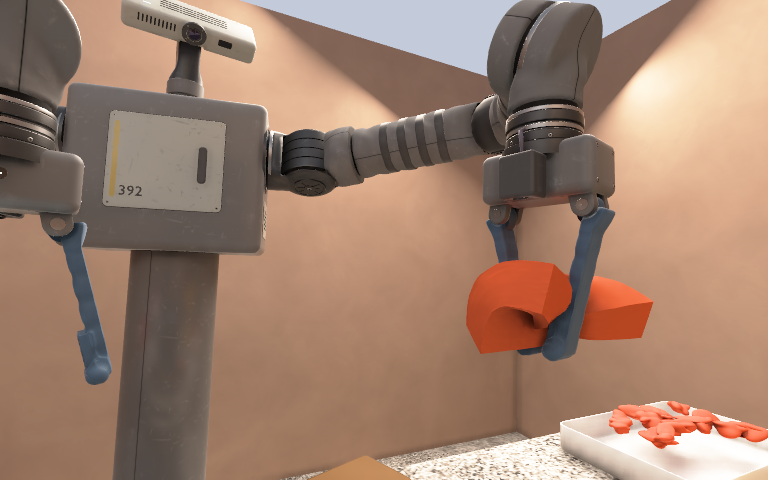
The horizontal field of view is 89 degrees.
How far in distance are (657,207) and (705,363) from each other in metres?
0.69

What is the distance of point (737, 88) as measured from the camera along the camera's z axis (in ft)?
5.13

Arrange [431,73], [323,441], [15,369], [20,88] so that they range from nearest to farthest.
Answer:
[20,88], [15,369], [323,441], [431,73]

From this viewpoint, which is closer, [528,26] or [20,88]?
[20,88]

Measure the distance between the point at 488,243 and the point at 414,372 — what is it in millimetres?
925

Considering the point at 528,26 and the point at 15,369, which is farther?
the point at 15,369

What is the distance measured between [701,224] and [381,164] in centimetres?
164.1

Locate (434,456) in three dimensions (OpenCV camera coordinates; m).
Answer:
(0.276, 1.185, 2.129)

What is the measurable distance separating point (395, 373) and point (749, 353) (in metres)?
1.52

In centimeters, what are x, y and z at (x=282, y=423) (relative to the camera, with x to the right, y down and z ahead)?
(-48.9, 88.3, 187.2)

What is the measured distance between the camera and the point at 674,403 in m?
0.75

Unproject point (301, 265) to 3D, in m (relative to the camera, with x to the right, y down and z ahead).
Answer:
(-0.415, 0.128, 1.956)

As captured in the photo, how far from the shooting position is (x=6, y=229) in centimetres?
147.5

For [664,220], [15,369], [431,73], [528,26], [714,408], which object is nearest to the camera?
[528,26]

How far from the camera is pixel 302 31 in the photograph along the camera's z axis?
6.654ft

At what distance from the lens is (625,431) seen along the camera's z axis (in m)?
0.64

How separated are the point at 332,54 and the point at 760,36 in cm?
184.5

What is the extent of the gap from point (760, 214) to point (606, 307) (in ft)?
5.62

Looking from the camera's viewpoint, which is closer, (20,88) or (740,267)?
(20,88)

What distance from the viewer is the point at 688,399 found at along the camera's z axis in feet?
5.42

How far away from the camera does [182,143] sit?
26.20 inches

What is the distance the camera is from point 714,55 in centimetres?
164.1

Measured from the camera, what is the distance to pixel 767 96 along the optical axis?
147.8 centimetres
